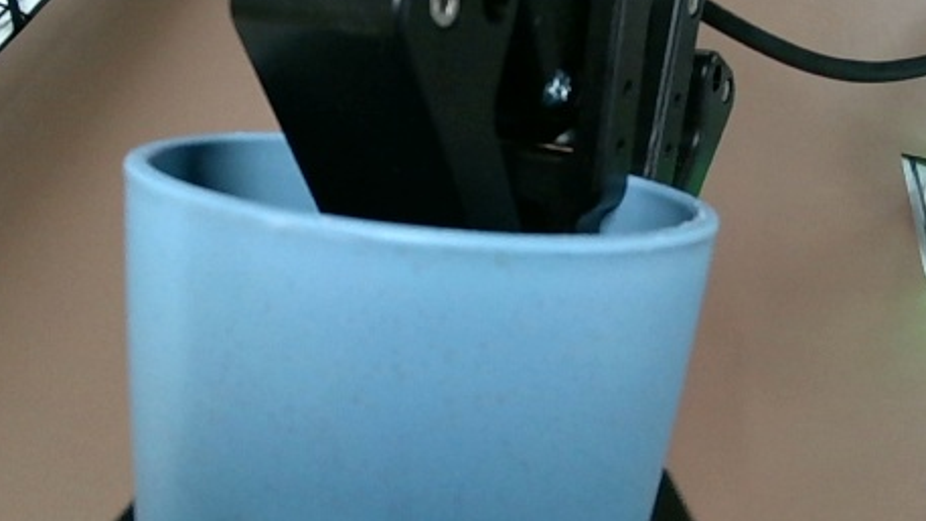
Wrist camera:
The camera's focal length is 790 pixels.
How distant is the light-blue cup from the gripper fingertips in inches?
~3.5 in
